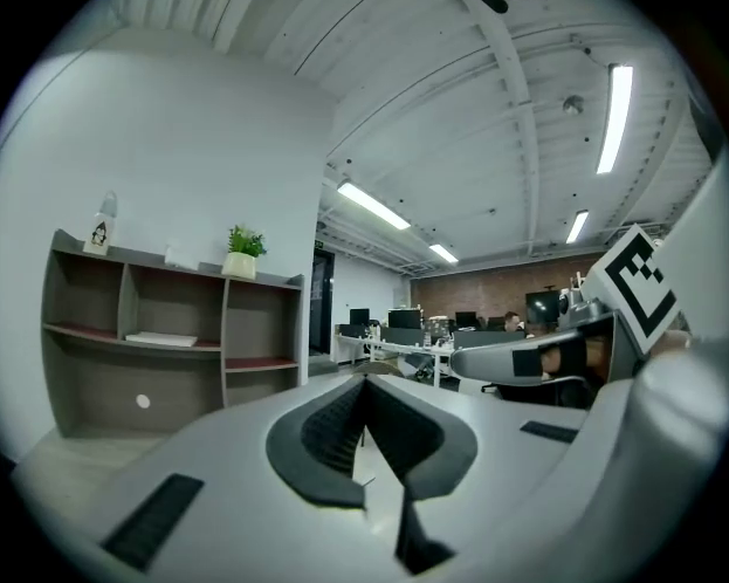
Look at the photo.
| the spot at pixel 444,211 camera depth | 2513mm |
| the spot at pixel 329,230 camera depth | 3308mm |
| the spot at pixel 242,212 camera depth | 569mm |
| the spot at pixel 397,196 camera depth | 2281mm |
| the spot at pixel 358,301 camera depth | 4292mm |
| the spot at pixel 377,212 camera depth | 1988mm |
